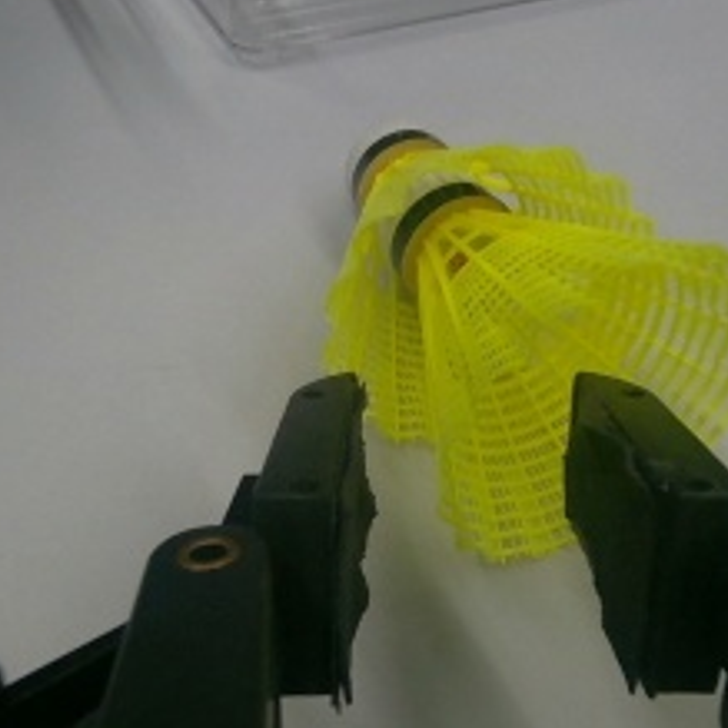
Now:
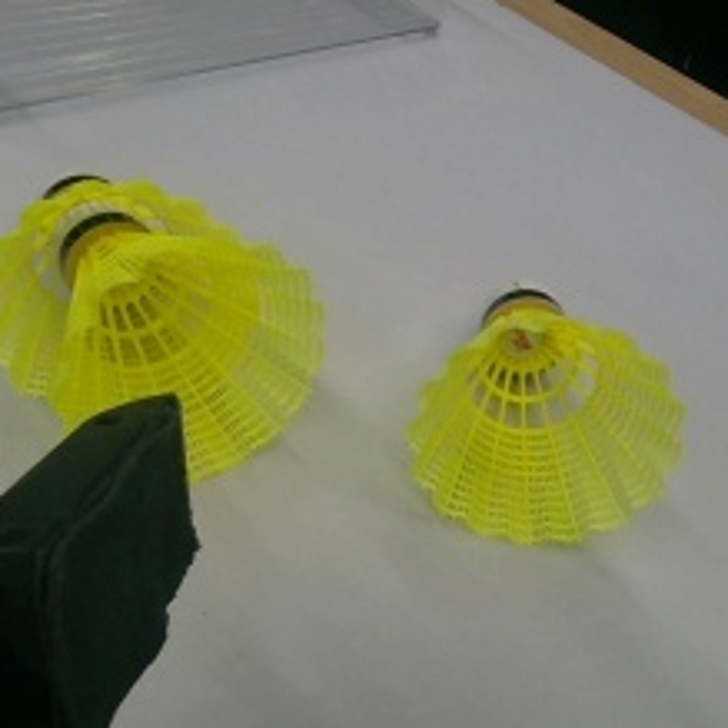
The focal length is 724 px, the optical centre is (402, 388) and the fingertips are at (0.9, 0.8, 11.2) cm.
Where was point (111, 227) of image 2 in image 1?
[465, 202]
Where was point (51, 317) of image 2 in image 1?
[396, 319]
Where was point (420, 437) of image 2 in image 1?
out of view
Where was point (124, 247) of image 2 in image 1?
[515, 236]
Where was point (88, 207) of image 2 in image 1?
[435, 175]
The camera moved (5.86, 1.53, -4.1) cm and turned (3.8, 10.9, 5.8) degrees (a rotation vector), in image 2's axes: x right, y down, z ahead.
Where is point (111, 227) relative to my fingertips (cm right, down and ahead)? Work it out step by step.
Same point in image 1: (465, 202)
Lens distortion: small
Without the rotation = (465, 202) rotated by (-3.8, -10.9, -5.8) degrees = (311, 253)
Shift in x = 311 - 111 = 200 px
Pixels from centre = 311 - 402 = -91 px
Depth = (focal length * move right - pixels from centre * move ahead) / shift = (724 * 5.86 - (-91) * (-4.1)) / 200 = (4242.64 - 373.1) / 200 = 3869.54 / 200 = 19.3 cm
Right of the camera = (x - centre x) * depth / focal length = (111 - 402) * 19.3 / 724 = -7.8 cm
Down from the camera = (y - centre y) * depth / focal length = (227 - 388) * 19.3 / 724 = -4.3 cm
Offset = (right, down, depth) - fingertips = (-7.8, -4.3, 19.3) - (0.9, 0.8, 11.2) = (-8.7, -5.1, 8.1) cm
Is that point where the fingertips would close? no
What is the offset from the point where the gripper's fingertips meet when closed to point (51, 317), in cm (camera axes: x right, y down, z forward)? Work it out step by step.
Same point in image 1: (396, 319)
Lens distortion: small
Without the rotation = (396, 319) rotated by (-3.8, -10.9, -5.8) degrees = (252, 374)
Shift in x = 252 - 51 = 201 px
Pixels from centre = 252 - 402 = -150 px
Depth = (focal length * move right - pixels from centre * move ahead) / shift = (724 * 5.86 - (-150) * (-4.1)) / 201 = (4242.64 - 615) / 201 = 3627.64 / 201 = 18.0 cm
Right of the camera = (x - centre x) * depth / focal length = (51 - 402) * 18.0 / 724 = -8.7 cm
Down from the camera = (y - centre y) * depth / focal length = (317 - 388) * 18.0 / 724 = -1.8 cm
Offset = (right, down, depth) - fingertips = (-8.7, -1.8, 18.0) - (0.9, 0.8, 11.2) = (-9.6, -2.6, 6.8) cm
Is that point where the fingertips would close? no
